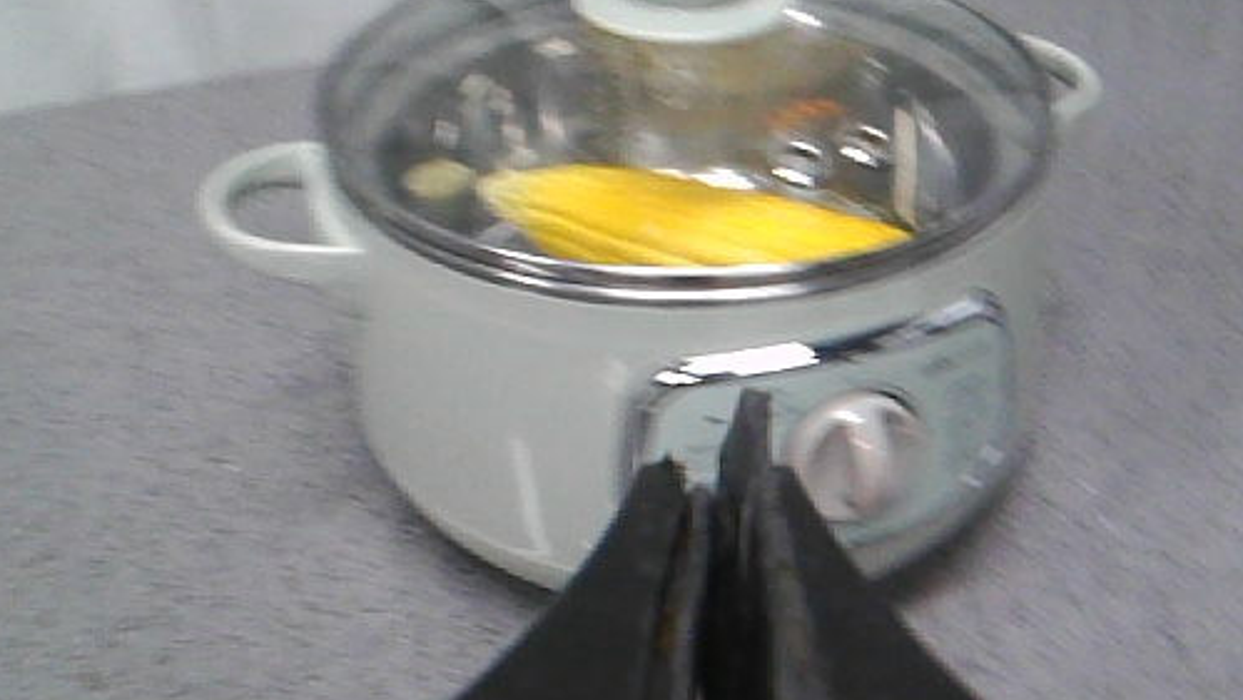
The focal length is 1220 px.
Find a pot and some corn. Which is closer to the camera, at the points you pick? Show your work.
Pot: pixel (524, 372), depth ≈ 32.7 cm
Corn: pixel (581, 210), depth ≈ 44.2 cm
Depths: 32.7 < 44.2
Closer to the camera: pot
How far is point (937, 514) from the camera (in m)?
0.371
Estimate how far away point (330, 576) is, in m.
0.408
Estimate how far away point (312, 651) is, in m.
0.383
